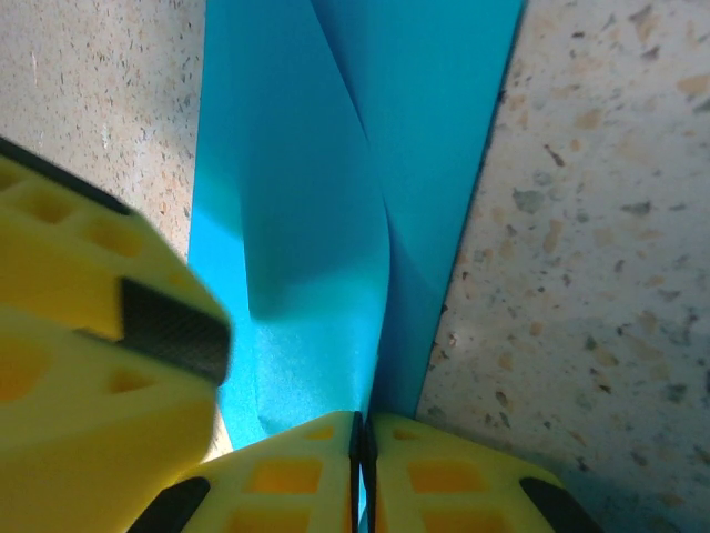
- Is the folded paper at (333, 167) left or right of the gripper, and by how much? Reply in plain English.
- That's 0.006 metres to the left.
- wrist cam says up or down from the gripper's centerline for the folded paper at (333, 167)? Reply in plain English.
- Up from the camera's view.
- Project the fingertip-to-folded paper at (333, 167) vector onto the approach axis: how long is it? Reply in plain English.
- Looks like 0.020 metres.
